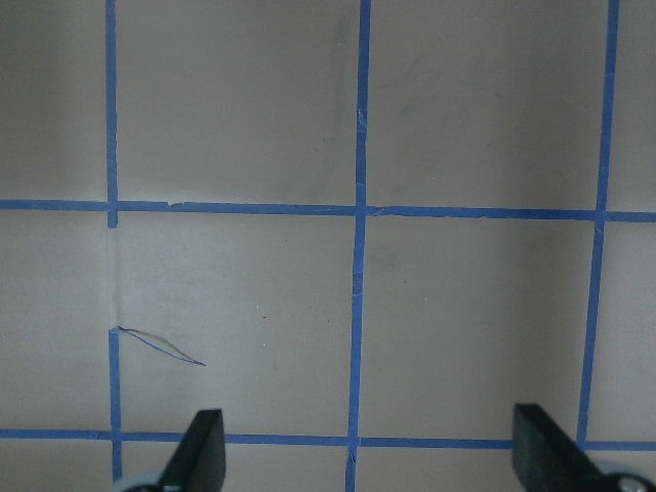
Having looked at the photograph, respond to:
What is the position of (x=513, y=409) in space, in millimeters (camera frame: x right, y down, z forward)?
(189, 169, 493)

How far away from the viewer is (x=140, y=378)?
1.608 feet

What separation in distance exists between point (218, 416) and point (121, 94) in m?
0.413

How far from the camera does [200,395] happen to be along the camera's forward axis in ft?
1.614

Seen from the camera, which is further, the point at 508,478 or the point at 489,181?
the point at 508,478

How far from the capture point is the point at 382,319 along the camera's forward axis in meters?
0.484

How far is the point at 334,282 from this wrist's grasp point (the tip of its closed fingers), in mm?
321

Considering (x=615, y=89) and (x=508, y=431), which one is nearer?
(x=615, y=89)

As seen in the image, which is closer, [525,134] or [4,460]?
[525,134]

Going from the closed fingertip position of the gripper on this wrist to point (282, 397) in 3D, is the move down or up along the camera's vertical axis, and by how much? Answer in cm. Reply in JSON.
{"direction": "down", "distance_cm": 9.8}

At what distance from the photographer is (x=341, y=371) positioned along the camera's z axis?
1.605 feet

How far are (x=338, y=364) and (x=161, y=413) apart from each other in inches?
7.52

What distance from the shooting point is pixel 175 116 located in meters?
0.464

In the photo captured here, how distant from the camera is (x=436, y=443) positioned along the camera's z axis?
497mm

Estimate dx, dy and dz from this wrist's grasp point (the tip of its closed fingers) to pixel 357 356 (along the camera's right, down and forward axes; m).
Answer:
(0.016, 0.055, 0.328)

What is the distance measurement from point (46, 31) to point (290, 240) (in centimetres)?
30.9

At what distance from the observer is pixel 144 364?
48.9 centimetres

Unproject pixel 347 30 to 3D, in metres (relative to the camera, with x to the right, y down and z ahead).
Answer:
(0.017, -0.207, 0.456)

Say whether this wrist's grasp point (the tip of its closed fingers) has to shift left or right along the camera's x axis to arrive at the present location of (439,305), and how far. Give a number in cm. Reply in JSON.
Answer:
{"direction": "right", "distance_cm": 9.9}

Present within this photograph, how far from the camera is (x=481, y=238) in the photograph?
0.476 m

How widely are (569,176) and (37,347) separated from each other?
564 mm

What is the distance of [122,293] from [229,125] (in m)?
0.200

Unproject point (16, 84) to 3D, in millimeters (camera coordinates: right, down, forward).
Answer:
(-305, -157, 461)

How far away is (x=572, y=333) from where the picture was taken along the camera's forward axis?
48.6 cm

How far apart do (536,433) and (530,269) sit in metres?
0.381
